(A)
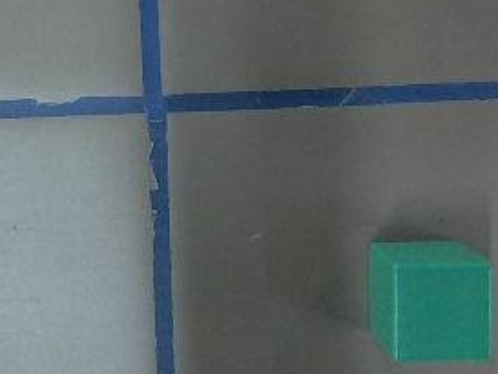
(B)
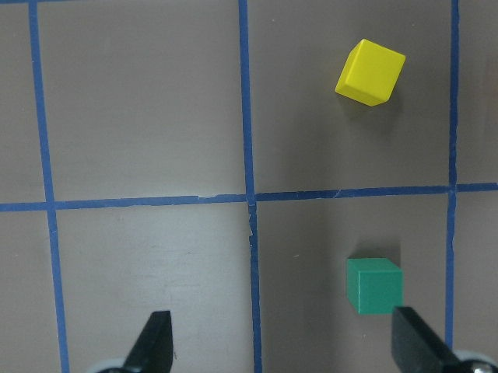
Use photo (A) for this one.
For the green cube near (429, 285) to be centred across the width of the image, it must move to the left.
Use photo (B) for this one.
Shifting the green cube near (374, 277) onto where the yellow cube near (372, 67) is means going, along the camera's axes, 1.1 cm left, 22.1 cm up and 2.4 cm back.
